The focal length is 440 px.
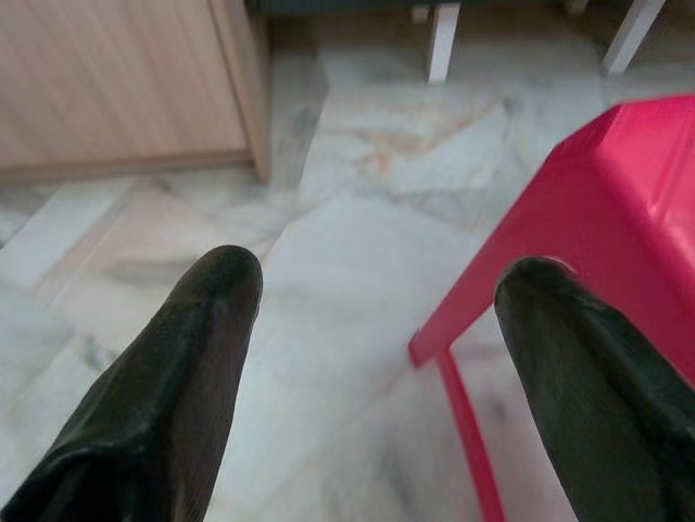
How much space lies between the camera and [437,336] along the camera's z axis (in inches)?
21.01

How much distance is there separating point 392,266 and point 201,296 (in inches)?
25.98

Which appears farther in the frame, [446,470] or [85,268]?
[85,268]

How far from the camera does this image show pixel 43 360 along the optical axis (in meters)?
0.650

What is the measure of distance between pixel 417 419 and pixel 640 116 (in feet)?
1.542

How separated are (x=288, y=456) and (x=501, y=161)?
0.651 meters

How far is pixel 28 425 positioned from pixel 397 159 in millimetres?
736

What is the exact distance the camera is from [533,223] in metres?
0.300

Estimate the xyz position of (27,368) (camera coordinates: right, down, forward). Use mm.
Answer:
(-484, 161, 644)

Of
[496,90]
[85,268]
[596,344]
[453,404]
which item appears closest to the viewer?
[596,344]

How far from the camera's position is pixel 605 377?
2.54 inches

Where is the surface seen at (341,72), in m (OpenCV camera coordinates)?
(-0.024, -0.430, 0.997)

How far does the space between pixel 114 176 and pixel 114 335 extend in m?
0.343

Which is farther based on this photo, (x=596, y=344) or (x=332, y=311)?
(x=332, y=311)

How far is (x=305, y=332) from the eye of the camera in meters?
0.669

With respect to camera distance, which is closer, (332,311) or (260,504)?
(260,504)

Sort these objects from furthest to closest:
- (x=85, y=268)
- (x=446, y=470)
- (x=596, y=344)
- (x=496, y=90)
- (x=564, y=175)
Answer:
1. (x=496, y=90)
2. (x=85, y=268)
3. (x=446, y=470)
4. (x=564, y=175)
5. (x=596, y=344)

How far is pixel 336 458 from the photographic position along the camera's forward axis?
57.6cm

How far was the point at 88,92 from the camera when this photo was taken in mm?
624

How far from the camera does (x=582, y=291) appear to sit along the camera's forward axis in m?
0.079

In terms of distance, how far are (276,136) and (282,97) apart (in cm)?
12.1

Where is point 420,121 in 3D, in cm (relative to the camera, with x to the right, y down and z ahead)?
(14.4, -29.0, 91.2)

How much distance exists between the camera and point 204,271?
0.088 meters
